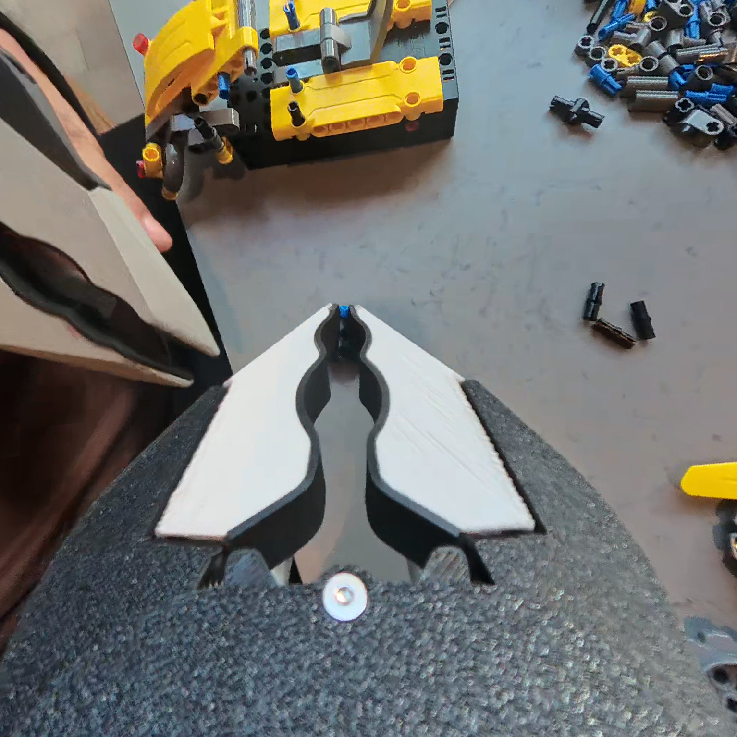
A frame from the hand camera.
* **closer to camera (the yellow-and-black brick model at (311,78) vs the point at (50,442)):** The yellow-and-black brick model at (311,78)
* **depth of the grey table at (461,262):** 7.0 in
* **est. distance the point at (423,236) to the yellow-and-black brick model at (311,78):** 3.3 in
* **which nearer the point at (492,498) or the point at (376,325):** The point at (492,498)
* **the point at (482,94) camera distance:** 7.3 in
